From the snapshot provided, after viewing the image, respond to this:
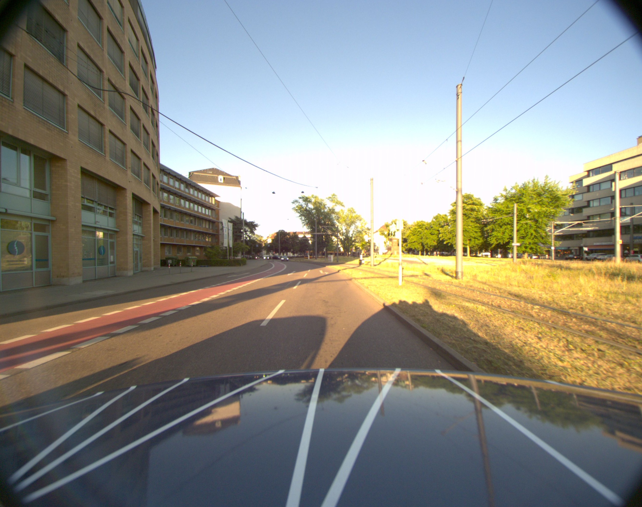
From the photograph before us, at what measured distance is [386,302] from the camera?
7.41 m

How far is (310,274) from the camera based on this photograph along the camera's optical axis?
19.9m

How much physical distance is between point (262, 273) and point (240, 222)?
126ft

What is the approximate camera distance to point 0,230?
32.1ft

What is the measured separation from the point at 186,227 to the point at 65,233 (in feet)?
104

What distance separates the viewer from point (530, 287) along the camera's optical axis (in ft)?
34.2

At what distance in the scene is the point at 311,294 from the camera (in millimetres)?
9765

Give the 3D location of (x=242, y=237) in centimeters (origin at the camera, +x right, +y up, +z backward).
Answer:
(-1877, 441, -5299)

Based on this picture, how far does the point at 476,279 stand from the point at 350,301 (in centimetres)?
1041

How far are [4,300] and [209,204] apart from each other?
1759 inches

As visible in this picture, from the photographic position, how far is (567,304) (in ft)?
24.0

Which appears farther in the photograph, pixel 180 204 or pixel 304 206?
pixel 304 206

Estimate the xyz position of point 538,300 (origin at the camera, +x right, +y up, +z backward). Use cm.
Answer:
(755, -156, -787)

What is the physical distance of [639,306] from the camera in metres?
6.80

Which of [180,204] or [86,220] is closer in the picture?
[86,220]

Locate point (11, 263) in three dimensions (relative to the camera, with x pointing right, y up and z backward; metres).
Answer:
(-14.08, -0.35, -10.20)

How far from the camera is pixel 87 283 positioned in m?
13.7

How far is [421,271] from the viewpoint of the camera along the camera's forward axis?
65.9 feet

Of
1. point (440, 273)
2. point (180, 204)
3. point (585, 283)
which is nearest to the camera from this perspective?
point (585, 283)

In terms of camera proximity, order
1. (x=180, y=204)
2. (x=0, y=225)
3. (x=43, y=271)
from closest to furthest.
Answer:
(x=0, y=225)
(x=43, y=271)
(x=180, y=204)

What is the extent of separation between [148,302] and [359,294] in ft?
28.7

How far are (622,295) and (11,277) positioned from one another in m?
24.9

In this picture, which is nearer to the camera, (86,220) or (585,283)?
(585,283)
